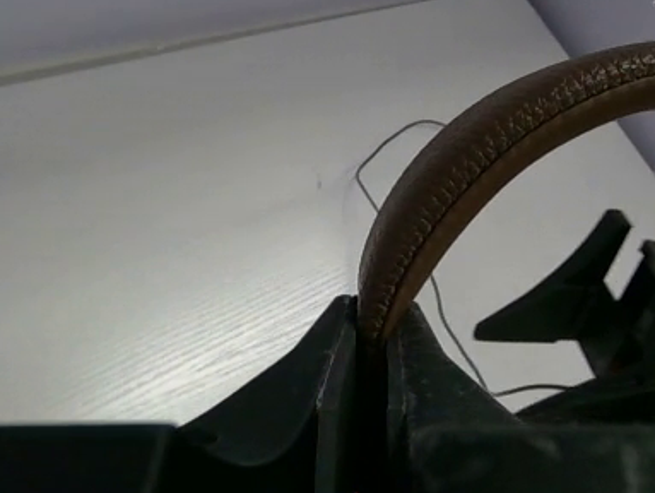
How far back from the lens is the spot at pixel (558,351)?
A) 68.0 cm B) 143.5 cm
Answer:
A)
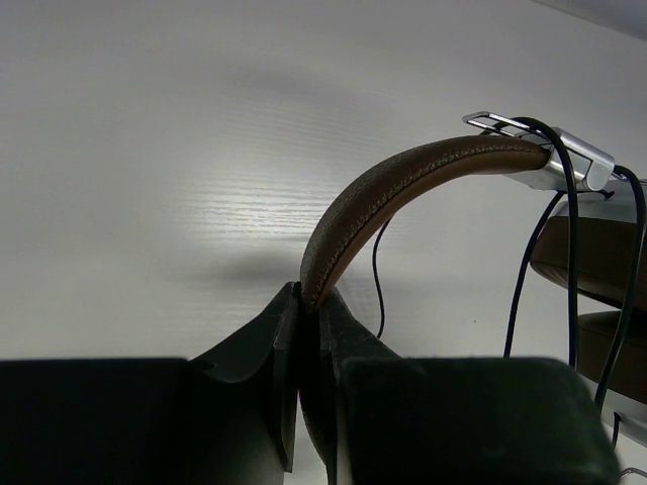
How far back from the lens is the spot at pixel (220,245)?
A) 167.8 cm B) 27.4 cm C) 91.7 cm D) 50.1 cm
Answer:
B)
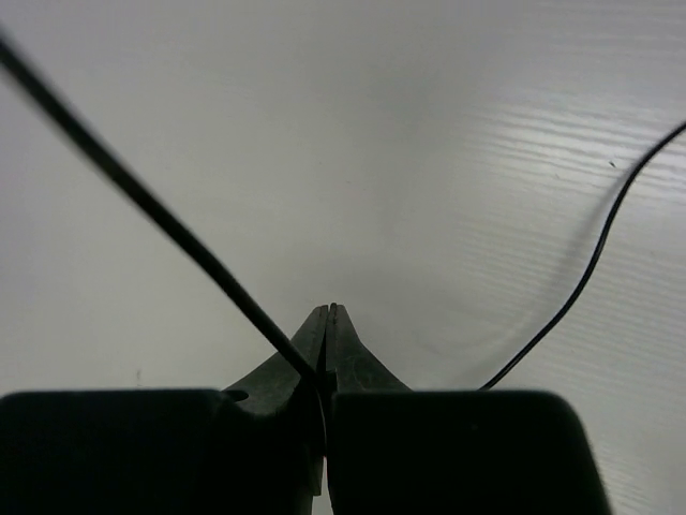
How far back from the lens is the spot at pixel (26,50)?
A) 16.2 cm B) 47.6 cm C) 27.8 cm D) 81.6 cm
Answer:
C)
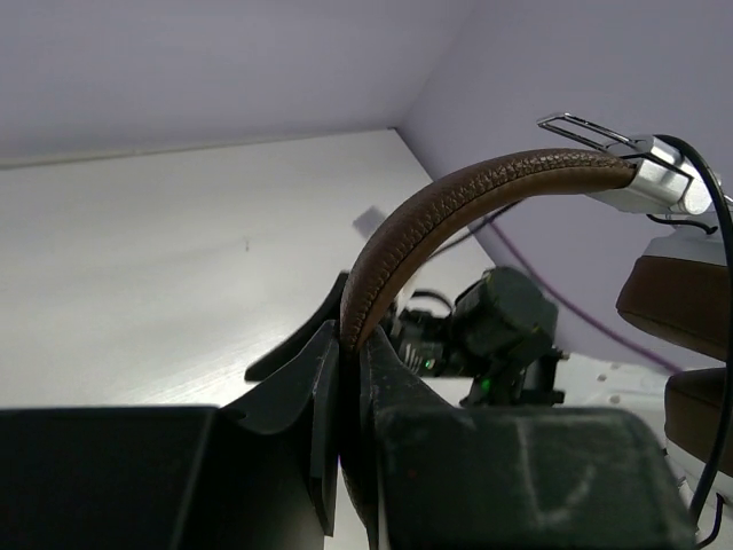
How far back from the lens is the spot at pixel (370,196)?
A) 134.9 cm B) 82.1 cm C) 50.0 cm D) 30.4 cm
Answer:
B)
